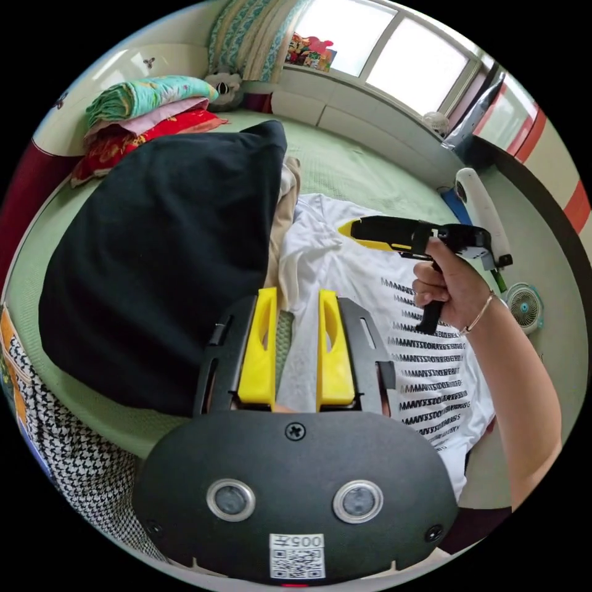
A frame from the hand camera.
the surface at 295,333 camera distance: 230mm
the surface at 346,285 camera distance: 285mm
the surface at 214,229 camera distance: 149mm
the surface at 196,270 camera distance: 135mm
the surface at 428,415 camera distance: 212mm
